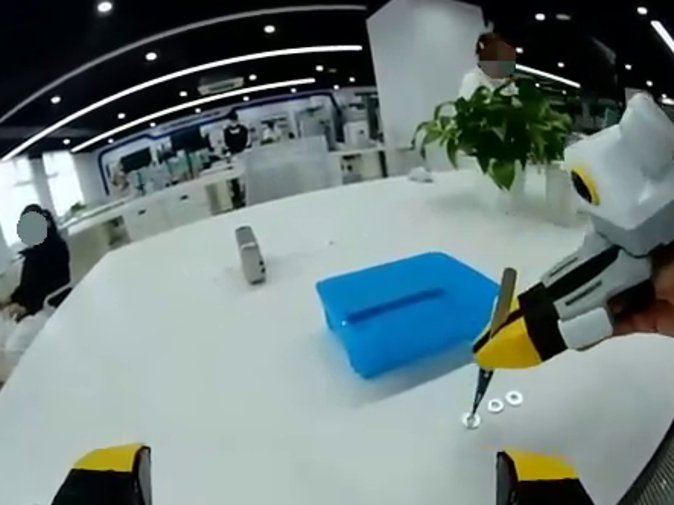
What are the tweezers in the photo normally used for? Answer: Tweezers are normally used for gripping and picking up small objects.
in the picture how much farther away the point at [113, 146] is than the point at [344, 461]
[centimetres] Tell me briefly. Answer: Just about 429.4cm.
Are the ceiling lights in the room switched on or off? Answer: Switched on
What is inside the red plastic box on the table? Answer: The plastic box on the table is blue, not red.
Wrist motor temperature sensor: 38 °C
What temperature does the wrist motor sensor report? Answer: 38 °C
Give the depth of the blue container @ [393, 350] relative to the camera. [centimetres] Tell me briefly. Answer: 27.8cm or so.
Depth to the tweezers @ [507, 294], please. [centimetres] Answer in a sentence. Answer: That's 18.8cm.
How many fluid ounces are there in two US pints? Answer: 32 US fluid ounces
